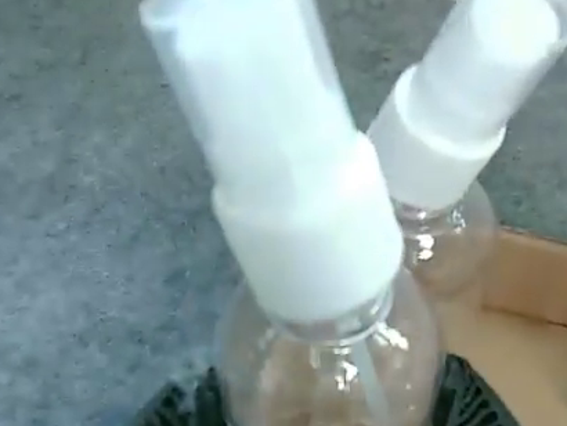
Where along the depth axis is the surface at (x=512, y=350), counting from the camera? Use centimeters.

approx. 20.7 centimeters

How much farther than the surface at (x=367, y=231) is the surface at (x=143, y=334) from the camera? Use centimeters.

approx. 15.5 centimeters

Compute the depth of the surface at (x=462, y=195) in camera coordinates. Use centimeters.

approx. 11.9 centimeters

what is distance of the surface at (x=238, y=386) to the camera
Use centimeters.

approx. 10.9 centimeters

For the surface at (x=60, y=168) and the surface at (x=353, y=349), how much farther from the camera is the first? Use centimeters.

approx. 18.8 centimeters

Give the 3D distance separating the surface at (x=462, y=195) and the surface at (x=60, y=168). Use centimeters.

approx. 21.1 centimeters

